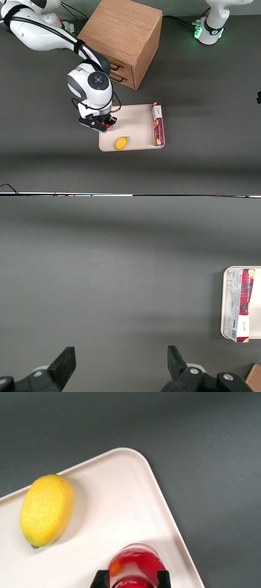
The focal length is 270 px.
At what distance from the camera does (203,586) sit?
12.68 inches

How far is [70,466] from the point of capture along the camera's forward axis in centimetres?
34.4

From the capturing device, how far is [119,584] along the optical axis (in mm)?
134

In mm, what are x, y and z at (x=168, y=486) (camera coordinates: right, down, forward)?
(50, -4, 341)

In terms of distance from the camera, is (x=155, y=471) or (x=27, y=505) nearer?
(x=27, y=505)

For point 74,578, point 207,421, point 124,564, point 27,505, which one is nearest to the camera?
point 124,564

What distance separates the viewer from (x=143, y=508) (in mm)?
337

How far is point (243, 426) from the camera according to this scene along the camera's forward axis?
1.148 ft

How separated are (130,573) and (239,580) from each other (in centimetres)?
23.8

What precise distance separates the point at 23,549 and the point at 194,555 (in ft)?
0.698

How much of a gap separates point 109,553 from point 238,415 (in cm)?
25.0

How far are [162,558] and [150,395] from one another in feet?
0.703

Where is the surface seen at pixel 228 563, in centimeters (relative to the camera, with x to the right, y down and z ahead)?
(12.6, 9.3, 32.9)

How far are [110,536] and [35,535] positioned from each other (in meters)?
0.087

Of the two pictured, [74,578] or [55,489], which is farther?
[74,578]

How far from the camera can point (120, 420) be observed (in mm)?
351

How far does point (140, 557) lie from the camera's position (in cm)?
17.2

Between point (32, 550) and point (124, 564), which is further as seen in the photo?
point (32, 550)

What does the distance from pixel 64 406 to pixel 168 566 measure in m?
0.245

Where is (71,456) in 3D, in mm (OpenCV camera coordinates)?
(-76, -42, 345)

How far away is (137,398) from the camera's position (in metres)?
0.355

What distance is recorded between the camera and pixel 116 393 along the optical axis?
1.166ft

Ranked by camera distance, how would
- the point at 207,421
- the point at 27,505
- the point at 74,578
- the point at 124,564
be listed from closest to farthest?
the point at 124,564, the point at 27,505, the point at 74,578, the point at 207,421
